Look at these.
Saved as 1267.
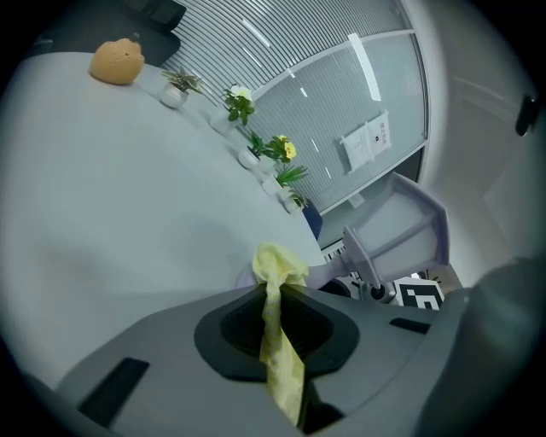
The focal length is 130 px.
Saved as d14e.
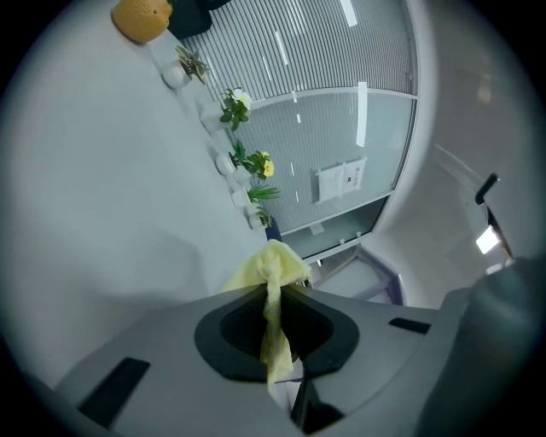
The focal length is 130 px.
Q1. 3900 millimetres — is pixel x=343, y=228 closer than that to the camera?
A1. Yes.

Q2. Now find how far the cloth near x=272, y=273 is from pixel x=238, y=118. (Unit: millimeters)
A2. The vector from pixel x=238, y=118 to the cloth near x=272, y=273 has a length of 386 millimetres.

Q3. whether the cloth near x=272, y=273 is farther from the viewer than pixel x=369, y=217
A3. No.

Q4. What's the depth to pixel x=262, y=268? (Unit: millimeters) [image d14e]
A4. The camera sees pixel x=262, y=268 at a depth of 104 millimetres.

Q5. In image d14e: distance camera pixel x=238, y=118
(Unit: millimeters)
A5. Measured from the camera, pixel x=238, y=118 is 291 millimetres away.

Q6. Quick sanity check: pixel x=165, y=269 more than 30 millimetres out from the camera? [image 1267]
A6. Yes.

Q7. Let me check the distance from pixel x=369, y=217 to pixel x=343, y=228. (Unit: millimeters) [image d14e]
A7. A string stretched from pixel x=369, y=217 to pixel x=343, y=228 would measure 531 millimetres.

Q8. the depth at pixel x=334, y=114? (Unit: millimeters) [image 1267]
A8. The picture puts pixel x=334, y=114 at a depth of 631 millimetres.

